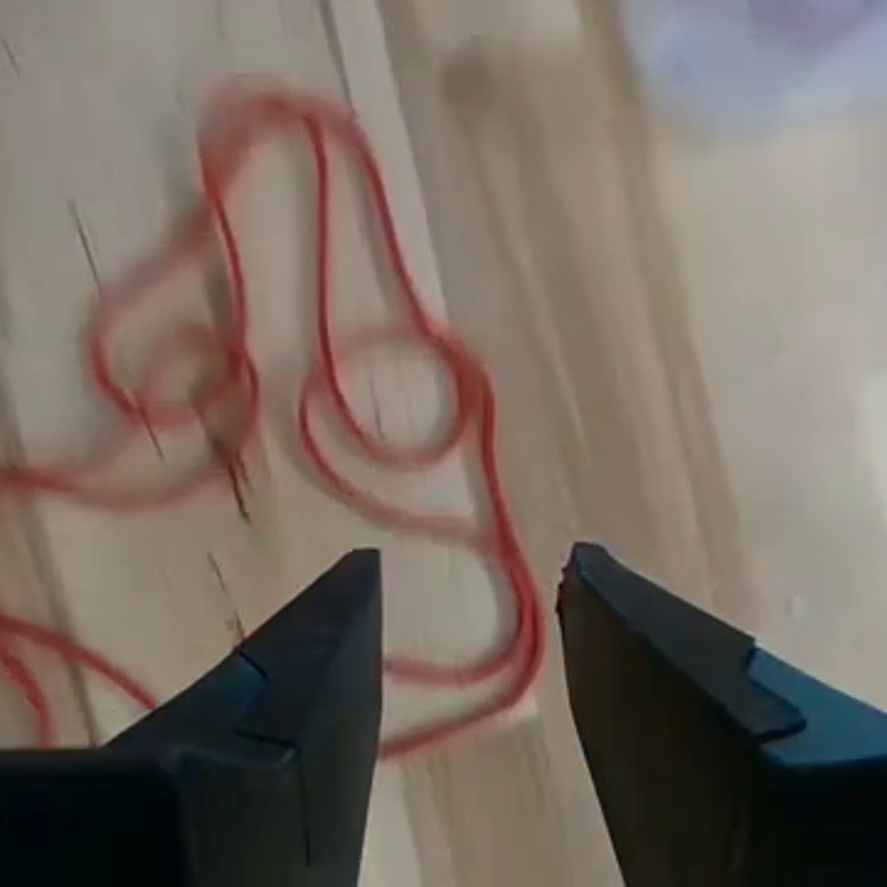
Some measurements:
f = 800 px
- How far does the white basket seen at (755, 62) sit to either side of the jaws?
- 2.7 inches to the right
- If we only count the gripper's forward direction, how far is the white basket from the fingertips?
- 4.2 inches
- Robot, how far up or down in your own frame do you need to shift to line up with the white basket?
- 2.9 inches up
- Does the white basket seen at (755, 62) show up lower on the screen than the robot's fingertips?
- no
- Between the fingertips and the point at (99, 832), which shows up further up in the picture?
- the fingertips
